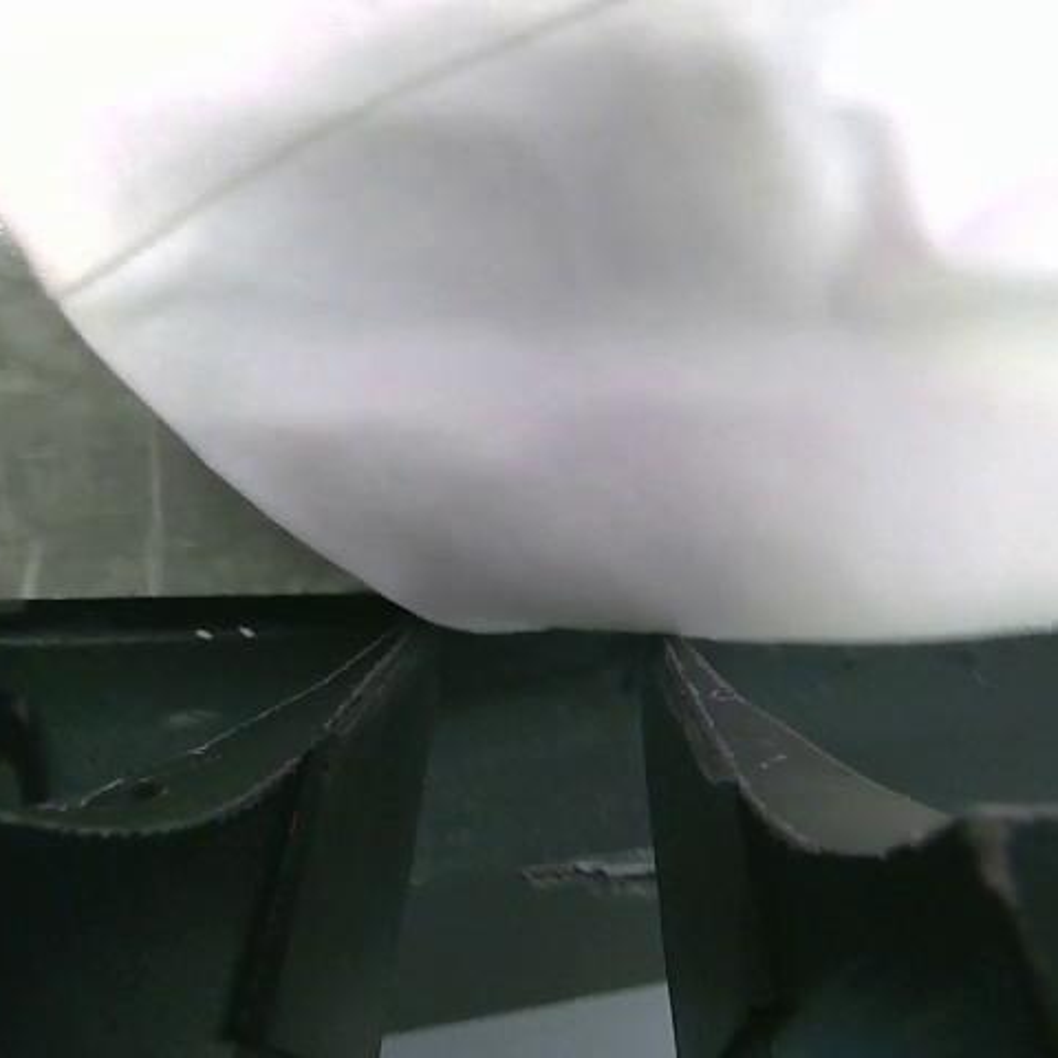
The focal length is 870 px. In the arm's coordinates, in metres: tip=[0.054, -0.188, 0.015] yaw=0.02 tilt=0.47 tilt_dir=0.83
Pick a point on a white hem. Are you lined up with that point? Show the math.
White hem: pixel (642, 329)
Going straight down, the gripper lands at: (537, 636)
Gap right in the picture ≈ 0.017 m
Gap up in the picture ≈ 0.053 m
Picture right, in the arm's axes = (cos(yaw), sin(yaw)) = (cos(0.02), sin(0.02)) = (1.000, 0.020)
Picture up, in the arm's axes = (-sin(yaw), cos(yaw)) = (-0.020, 1.000)
Move = gap right × picture right + gap up × picture up = 0.017 × (1.000, 0.020) + 0.053 × (-0.020, 1.000) = (0.016, 0.053) m
Goal = tip + move = (0.054, -0.188) + (0.016, 0.053) = (0.070, -0.135) m
Distance to move = √(0.016² + 0.053²) = 0.055 m
Lined up (within 0.02 m)? 0.055 ≥ 0.02, so no
